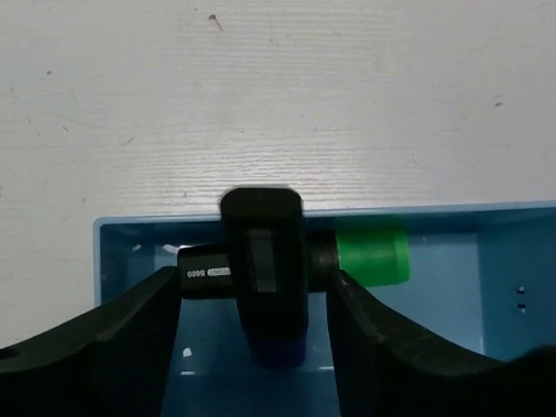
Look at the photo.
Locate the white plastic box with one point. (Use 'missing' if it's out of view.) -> missing
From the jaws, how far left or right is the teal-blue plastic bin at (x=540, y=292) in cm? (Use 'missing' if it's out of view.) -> Right by 11.1 cm
